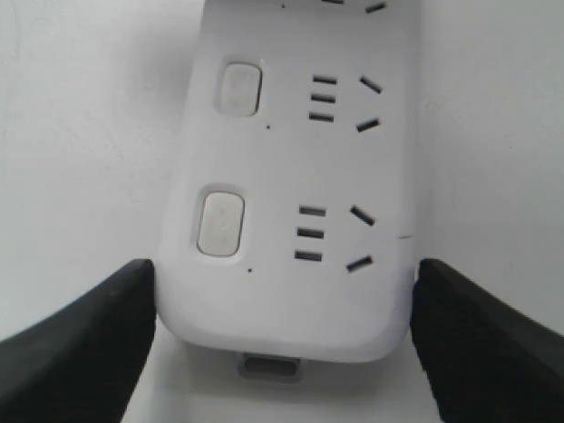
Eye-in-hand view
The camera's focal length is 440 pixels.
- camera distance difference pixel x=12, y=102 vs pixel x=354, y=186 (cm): 3.2
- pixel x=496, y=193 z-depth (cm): 16.5
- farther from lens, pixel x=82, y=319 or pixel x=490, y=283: pixel x=490, y=283
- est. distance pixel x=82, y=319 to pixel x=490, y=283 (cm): 13.0
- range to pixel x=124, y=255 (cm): 15.1
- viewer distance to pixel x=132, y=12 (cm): 17.4
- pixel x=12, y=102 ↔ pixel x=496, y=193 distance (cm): 17.9
